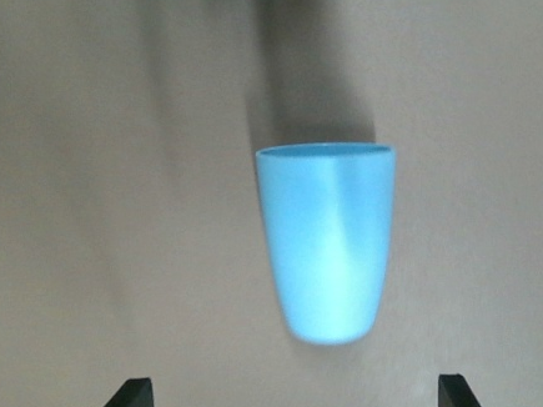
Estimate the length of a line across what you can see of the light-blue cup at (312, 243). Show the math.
Real size ≈ 6.5 cm
Edge pixels: (267, 243), (388, 243)
Size in pixels = 388 − 267 = 121 px
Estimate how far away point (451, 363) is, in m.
0.317
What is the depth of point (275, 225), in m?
0.248
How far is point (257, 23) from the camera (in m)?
0.288
